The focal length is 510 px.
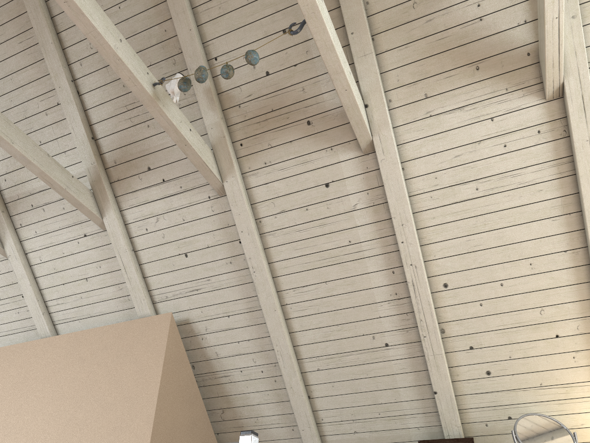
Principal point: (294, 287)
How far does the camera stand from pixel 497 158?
5.57ft

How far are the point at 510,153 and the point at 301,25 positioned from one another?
795 millimetres

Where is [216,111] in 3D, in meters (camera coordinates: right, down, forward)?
(-0.29, -0.66, 1.90)

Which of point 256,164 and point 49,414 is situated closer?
point 256,164

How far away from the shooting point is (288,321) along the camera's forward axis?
6.92 feet

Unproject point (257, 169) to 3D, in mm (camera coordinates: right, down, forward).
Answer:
(-146, -457, 1962)

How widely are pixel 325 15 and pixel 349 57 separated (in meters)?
0.34

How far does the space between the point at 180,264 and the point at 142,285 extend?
21 centimetres

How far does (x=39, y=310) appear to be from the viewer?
96.4 inches

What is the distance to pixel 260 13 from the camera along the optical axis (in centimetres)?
179

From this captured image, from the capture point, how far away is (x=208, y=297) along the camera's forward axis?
7.19 ft

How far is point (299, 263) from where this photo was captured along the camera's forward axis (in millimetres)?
2019

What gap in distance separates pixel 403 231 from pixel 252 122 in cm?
70

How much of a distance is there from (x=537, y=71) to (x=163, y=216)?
1475 mm

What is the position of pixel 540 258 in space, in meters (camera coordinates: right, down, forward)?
(0.85, -0.10, 1.75)

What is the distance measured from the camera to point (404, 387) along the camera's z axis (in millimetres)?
2039

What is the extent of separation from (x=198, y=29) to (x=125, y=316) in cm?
127

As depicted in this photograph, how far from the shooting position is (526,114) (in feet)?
5.36

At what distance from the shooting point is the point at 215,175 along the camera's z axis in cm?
193

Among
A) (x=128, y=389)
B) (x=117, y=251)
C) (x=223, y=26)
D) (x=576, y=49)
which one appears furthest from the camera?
(x=117, y=251)

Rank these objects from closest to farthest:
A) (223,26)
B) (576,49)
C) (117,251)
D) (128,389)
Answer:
1. (576,49)
2. (223,26)
3. (128,389)
4. (117,251)

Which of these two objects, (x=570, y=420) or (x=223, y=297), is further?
(x=223, y=297)

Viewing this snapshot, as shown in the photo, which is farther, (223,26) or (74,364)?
(74,364)
